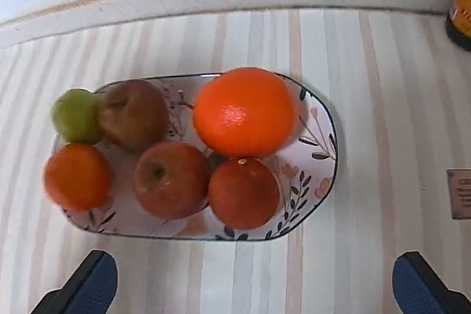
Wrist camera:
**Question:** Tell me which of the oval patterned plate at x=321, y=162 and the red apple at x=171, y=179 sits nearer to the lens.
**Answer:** The red apple.

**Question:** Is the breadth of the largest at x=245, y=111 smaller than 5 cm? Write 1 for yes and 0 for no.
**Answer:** 0

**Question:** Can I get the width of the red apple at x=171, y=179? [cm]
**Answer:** 5.8 cm.

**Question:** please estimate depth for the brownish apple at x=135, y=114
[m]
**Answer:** 0.283 m.

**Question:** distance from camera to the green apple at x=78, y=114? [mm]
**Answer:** 287 mm.

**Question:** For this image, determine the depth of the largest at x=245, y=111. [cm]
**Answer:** 25.5 cm.

